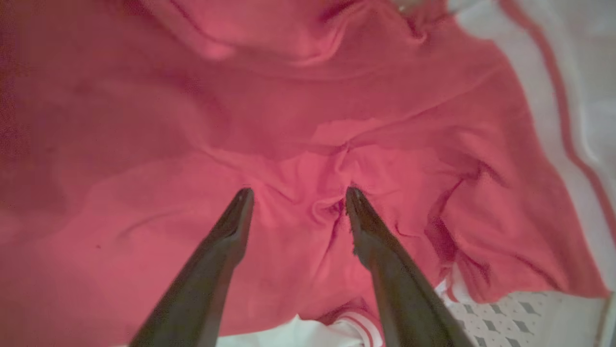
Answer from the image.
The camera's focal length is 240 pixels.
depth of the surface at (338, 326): 6.4 in
